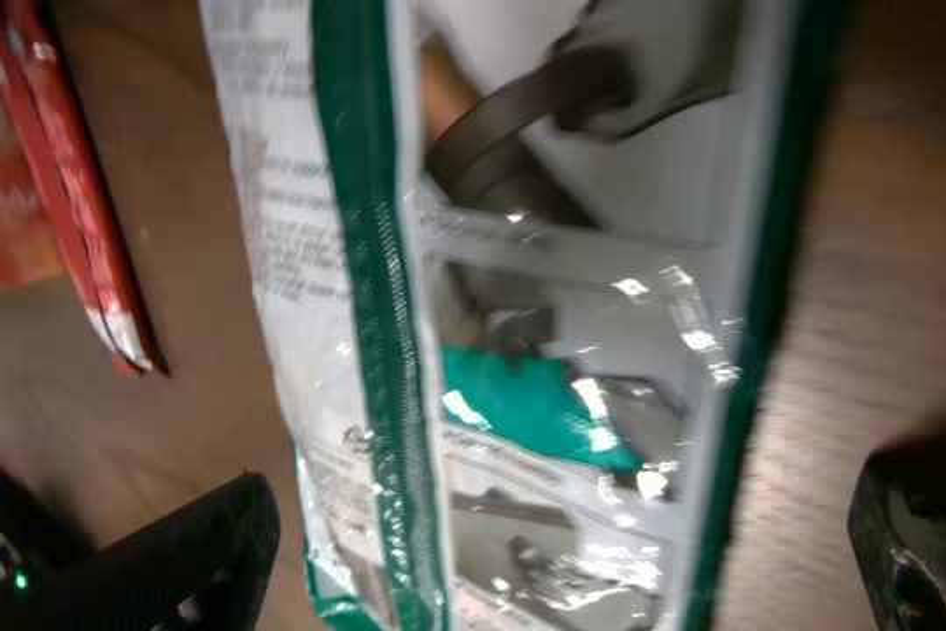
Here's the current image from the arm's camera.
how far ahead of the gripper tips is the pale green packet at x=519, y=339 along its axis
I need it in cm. 2.2 cm from the fingertips.
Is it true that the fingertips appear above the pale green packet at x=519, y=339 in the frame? No.
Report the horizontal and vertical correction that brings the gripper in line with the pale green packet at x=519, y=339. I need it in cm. It needs 0.7 cm to the left and 2.3 cm up.
